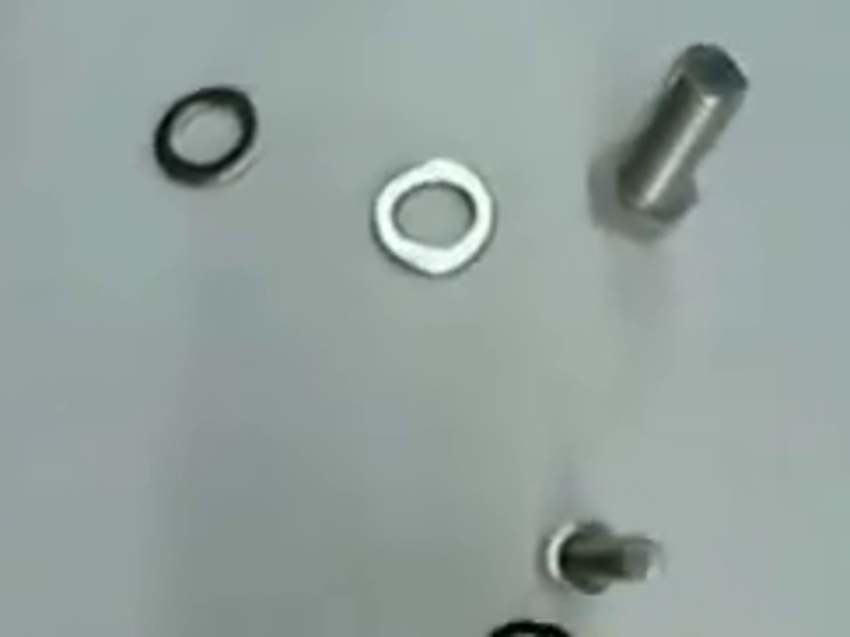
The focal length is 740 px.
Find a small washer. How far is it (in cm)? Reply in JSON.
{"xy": [428, 260], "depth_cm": 20.5}
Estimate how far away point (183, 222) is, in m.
0.202
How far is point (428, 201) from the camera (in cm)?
21.2
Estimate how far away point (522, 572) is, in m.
0.185
